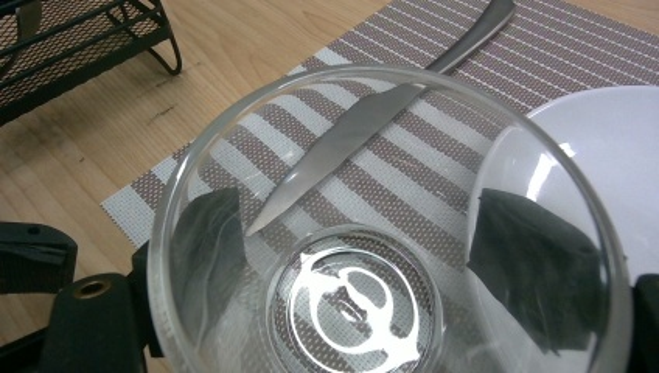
Operator: Need depth of the point at (471, 52) from the camera.
(a) 34 centimetres
(b) 7 centimetres
(c) 20 centimetres
(d) 12 centimetres
Robot: c
Operator: i need the depth for the point at (437, 148)
(a) 15 centimetres
(b) 33 centimetres
(c) 7 centimetres
Robot: a
Operator: Is the point at (237, 269) farther from the camera than the point at (104, 289), or is it the other way around?
(a) the point at (104, 289)
(b) the point at (237, 269)
Robot: b
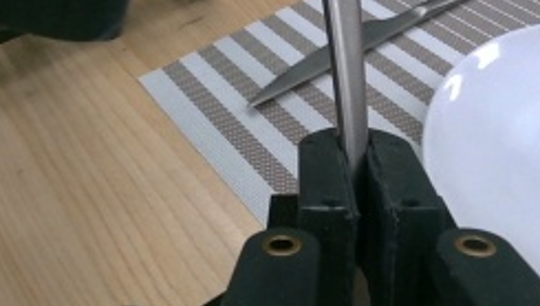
Operator: Need depth of the knife at (395, 29) from the camera.
(a) 27 centimetres
(b) 51 centimetres
(c) 184 centimetres
(d) 97 centimetres
Robot: a
Operator: i need the depth for the thin metal utensil at (336, 7)
(a) 8 centimetres
(b) 15 centimetres
(c) 28 centimetres
(d) 4 centimetres
Robot: a
Operator: Is the point at (199, 150) farther from the camera than the point at (65, 36), or is it the other way around?
(a) the point at (199, 150)
(b) the point at (65, 36)
Robot: a
